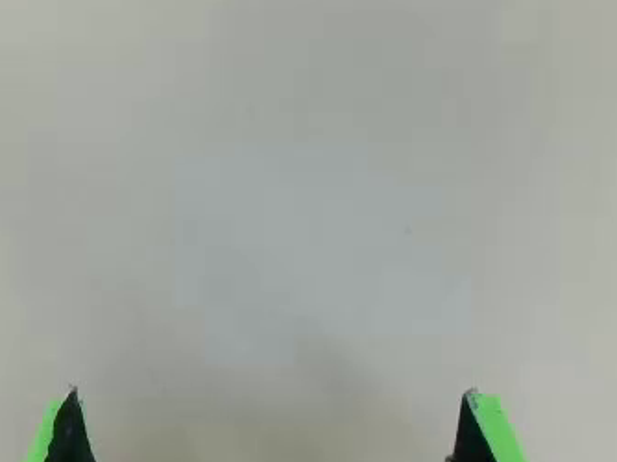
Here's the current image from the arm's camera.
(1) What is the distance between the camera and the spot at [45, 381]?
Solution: 9.1 inches
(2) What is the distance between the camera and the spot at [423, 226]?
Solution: 10.6 inches
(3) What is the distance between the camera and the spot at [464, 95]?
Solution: 11.1 inches
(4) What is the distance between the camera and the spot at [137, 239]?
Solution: 9.7 inches
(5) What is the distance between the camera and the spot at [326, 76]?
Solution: 10.6 inches
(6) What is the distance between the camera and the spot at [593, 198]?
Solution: 11.3 inches
